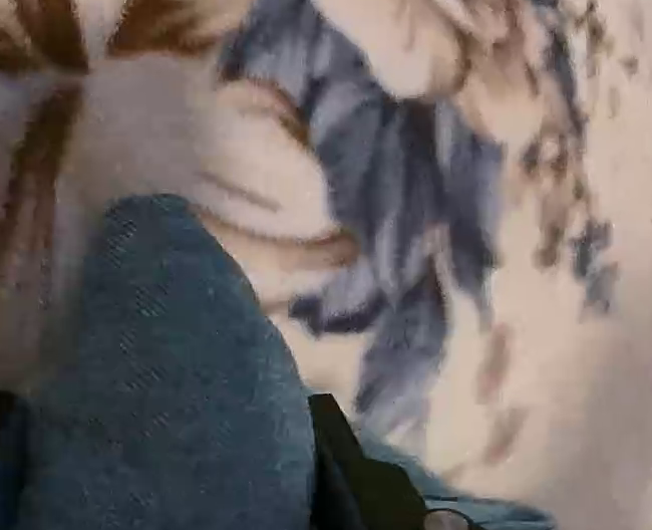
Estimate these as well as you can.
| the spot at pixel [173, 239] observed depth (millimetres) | 109 |
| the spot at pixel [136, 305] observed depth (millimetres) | 101 |
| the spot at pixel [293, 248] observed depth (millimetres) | 140 |
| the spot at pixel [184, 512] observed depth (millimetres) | 88 |
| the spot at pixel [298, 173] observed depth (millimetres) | 142 |
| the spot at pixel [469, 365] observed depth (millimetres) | 198 |
